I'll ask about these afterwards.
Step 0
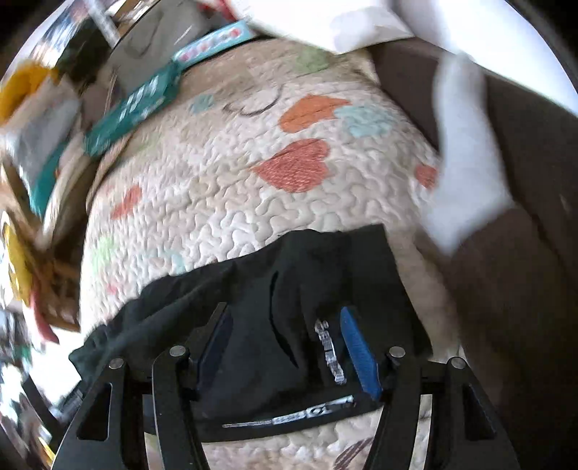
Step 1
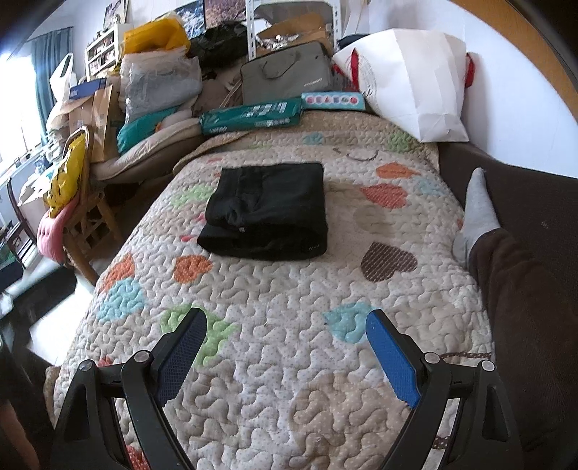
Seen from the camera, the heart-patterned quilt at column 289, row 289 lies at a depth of 26 cm.
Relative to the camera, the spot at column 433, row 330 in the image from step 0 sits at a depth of 16 cm.
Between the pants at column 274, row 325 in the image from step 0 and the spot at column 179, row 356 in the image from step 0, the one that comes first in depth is the spot at column 179, row 356 in the image from step 0.
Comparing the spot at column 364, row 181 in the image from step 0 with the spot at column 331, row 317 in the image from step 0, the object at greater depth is the spot at column 364, row 181 in the image from step 0.
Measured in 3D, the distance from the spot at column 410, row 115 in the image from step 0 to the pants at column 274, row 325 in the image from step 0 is 35 cm.
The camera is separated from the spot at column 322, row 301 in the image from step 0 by 17 cm.
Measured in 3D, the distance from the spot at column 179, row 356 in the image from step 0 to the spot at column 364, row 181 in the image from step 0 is 23 cm.
